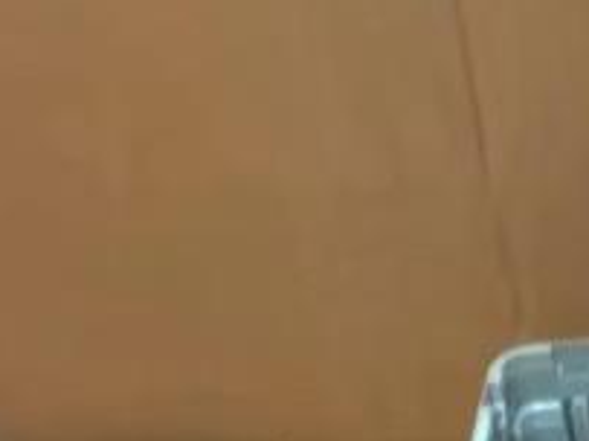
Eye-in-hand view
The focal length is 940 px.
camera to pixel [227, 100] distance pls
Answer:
684mm
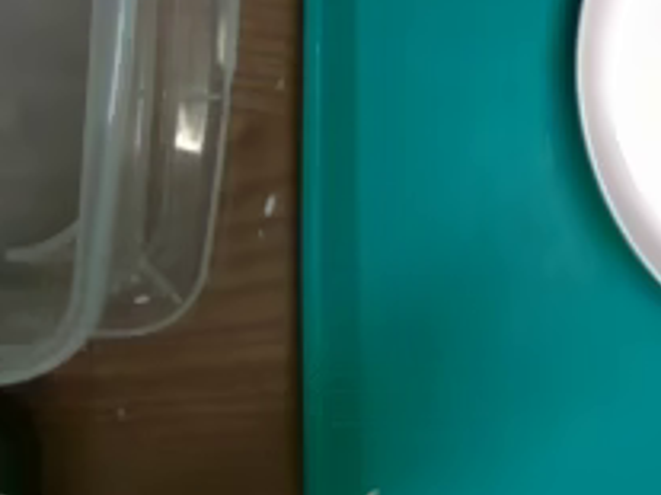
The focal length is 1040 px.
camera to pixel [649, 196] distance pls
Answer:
310mm
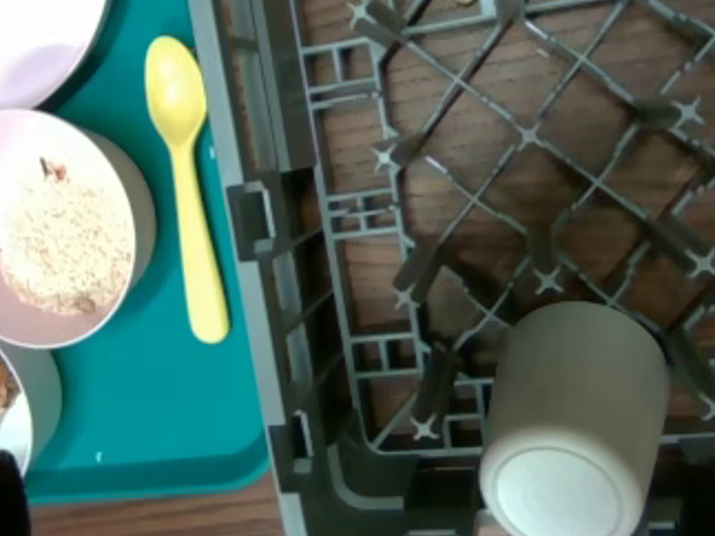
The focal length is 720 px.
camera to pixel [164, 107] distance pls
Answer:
359mm
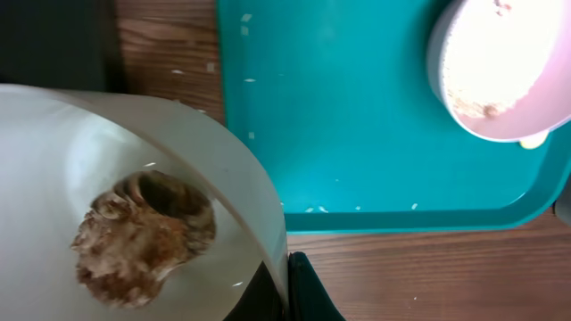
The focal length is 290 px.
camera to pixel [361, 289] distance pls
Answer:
332mm
